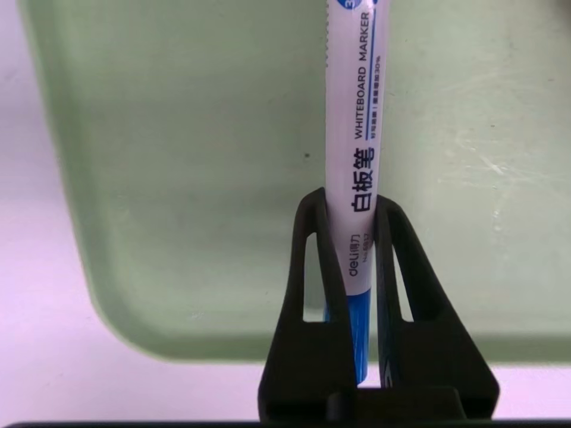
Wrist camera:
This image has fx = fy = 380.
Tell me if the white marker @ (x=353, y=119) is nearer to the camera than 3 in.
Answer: no
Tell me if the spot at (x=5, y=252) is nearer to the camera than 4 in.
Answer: no
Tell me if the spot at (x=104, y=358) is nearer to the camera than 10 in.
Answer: yes
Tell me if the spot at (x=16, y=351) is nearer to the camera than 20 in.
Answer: yes
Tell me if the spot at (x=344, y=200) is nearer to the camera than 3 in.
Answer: no
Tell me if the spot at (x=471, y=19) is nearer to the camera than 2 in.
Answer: no
